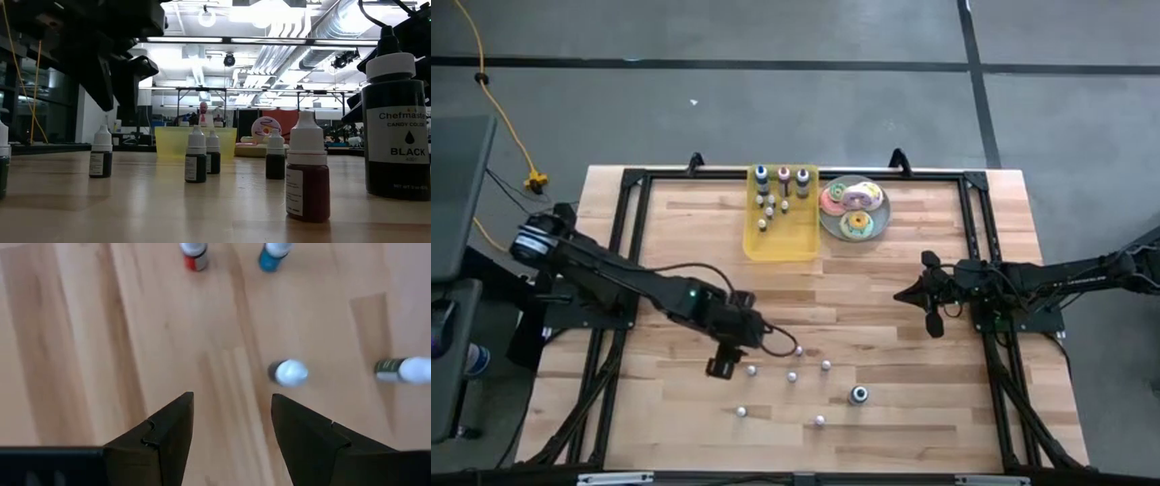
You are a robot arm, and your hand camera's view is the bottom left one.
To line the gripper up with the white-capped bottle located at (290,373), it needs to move 0.03m right.
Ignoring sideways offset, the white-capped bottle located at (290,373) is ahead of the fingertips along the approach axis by 0.03m.
